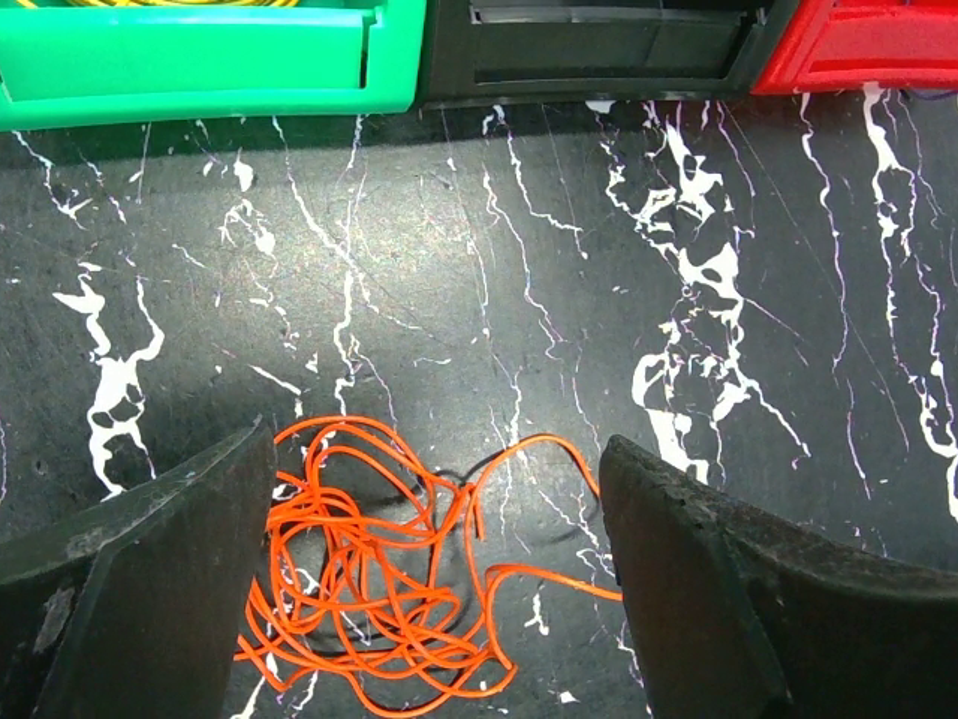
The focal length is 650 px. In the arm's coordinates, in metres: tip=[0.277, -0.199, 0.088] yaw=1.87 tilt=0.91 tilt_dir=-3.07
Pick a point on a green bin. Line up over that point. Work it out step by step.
Green bin: pixel (50, 66)
Spot straight below the gripper: (373, 418)
Error right in the image ≈ -0.087 m
Error up in the image ≈ 0.089 m
Image right, in the arm's axes = (cos(yaw), sin(yaw)) = (cos(1.87), sin(1.87)) = (-0.295, 0.956)
Image up, in the arm's axes = (-sin(yaw), cos(yaw)) = (-0.956, -0.295)
Move = error right × image right + error up × image up = -0.087 × (-0.295, 0.956) + 0.089 × (-0.956, -0.295) = (-0.059, -0.109) m
Goal = tip + move = (0.277, -0.199) + (-0.059, -0.109) = (0.218, -0.308) m
Length of the move = √((-0.059)² + (-0.109)²) = 0.124 m
Lined up before moving (within 0.02 m)? 0.124 ≥ 0.02, so no
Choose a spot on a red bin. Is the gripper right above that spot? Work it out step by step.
Red bin: pixel (895, 44)
Spot straight below the gripper: (373, 418)
Error right in the image ≈ 0.177 m
Error up in the image ≈ 0.132 m
Image right, in the arm's axes = (cos(yaw), sin(yaw)) = (cos(1.87), sin(1.87)) = (-0.295, 0.956)
Image up, in the arm's axes = (-sin(yaw), cos(yaw)) = (-0.956, -0.295)
Move = error right × image right + error up × image up = 0.177 × (-0.295, 0.956) + 0.132 × (-0.956, -0.295) = (-0.178, 0.130) m
Goal = tip + move = (0.277, -0.199) + (-0.178, 0.130) = (0.099, -0.069) m
Length of the move = √((-0.178)² + 0.130²) = 0.220 m
Lined up (within 0.02 m)? 0.220 ≥ 0.02, so no
